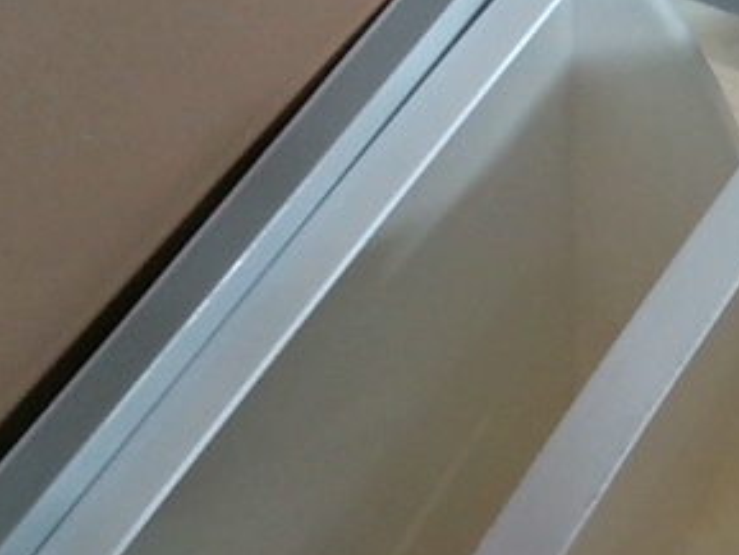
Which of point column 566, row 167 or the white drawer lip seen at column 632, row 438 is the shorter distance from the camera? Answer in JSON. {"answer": "white drawer lip seen at column 632, row 438"}
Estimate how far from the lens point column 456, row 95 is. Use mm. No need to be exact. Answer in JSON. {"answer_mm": 195}
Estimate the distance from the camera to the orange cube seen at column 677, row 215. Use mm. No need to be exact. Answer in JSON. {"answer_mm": null}
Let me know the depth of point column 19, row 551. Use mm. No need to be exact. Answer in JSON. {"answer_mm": 154}
